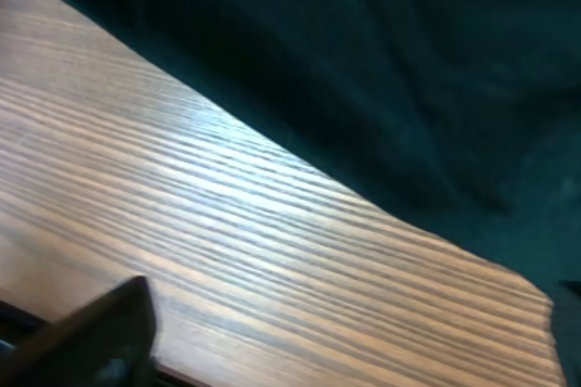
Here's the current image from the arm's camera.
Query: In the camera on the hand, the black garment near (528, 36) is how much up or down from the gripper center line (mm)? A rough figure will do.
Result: 36 millimetres up
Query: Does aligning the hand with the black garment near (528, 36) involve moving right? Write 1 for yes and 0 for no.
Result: 1
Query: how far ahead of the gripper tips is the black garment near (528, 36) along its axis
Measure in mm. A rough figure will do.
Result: About 69 millimetres
